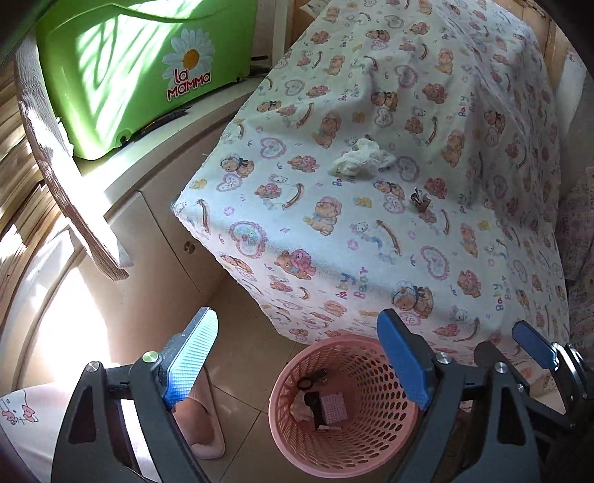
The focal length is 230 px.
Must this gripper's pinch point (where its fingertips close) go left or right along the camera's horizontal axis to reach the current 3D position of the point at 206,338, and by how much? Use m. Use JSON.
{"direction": "left", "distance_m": 0.040}

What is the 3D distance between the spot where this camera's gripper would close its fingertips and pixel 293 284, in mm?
76

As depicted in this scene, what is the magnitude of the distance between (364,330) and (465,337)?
0.435 feet

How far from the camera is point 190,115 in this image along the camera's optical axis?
28.2 centimetres

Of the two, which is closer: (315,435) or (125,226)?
(125,226)

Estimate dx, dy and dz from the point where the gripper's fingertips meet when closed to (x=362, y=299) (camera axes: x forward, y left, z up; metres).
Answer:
(0.044, -0.054, -0.007)

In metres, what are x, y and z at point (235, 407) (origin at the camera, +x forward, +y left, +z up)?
(0.429, 0.141, -0.375)

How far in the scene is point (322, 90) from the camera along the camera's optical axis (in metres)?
0.263

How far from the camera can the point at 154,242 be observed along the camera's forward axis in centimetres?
29.2

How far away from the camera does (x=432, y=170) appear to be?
0.243 meters

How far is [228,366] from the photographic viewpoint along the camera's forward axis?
0.486m

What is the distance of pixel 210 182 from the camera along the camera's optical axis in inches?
8.68

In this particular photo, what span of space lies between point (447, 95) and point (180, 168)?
0.385m

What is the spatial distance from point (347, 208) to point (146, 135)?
0.974 ft

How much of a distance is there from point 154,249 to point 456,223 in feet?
1.350

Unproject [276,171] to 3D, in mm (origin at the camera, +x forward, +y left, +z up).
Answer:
(236, 20, 82)

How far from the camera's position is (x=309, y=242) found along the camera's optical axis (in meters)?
0.184

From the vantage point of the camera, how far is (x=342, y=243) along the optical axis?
18.7cm

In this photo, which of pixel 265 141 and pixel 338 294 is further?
pixel 265 141

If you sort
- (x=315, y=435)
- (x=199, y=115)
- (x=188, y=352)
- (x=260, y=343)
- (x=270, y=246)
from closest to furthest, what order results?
(x=188, y=352) → (x=270, y=246) → (x=199, y=115) → (x=315, y=435) → (x=260, y=343)

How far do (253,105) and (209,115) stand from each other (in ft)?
0.228

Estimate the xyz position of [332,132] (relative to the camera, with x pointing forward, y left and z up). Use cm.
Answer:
(25.4, -4.6, 14.4)

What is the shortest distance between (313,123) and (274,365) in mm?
505

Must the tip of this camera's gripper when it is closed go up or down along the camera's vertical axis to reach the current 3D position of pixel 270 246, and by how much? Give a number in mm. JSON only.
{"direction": "up", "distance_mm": 36}

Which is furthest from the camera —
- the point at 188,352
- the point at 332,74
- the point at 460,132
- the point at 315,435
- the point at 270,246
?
the point at 315,435

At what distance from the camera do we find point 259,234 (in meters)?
0.184

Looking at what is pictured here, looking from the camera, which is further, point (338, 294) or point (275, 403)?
point (275, 403)
